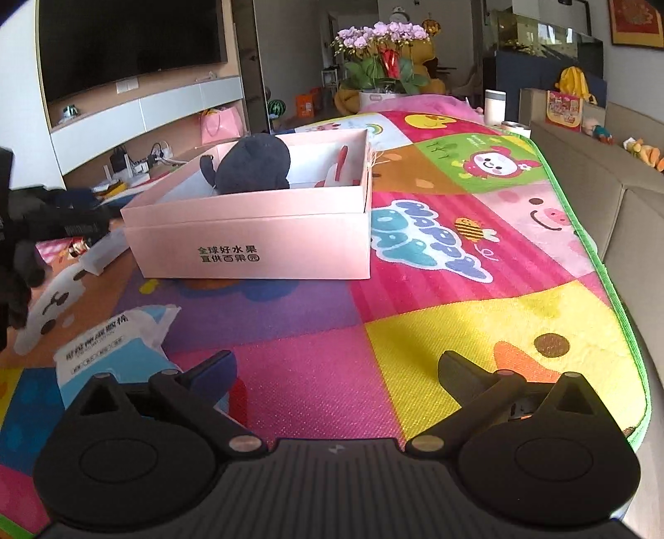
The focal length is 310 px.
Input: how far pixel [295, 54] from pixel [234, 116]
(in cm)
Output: approximately 251.1 cm
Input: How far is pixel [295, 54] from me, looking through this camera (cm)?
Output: approximately 356.3 cm
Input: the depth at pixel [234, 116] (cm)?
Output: approximately 204.6 cm
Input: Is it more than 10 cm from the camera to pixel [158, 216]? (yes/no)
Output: yes
